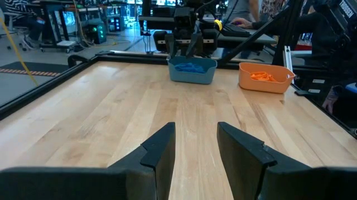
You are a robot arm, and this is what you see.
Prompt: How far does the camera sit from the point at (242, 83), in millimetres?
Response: Looks like 555 mm.

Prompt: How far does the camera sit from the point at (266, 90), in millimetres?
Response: Looks like 539 mm.

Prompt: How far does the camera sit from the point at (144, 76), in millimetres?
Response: Looks like 607 mm.

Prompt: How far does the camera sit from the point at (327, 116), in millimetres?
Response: Looks like 438 mm.

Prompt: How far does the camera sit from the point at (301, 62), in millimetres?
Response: Looks like 774 mm.

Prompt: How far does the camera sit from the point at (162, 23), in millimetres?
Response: Looks like 1011 mm.

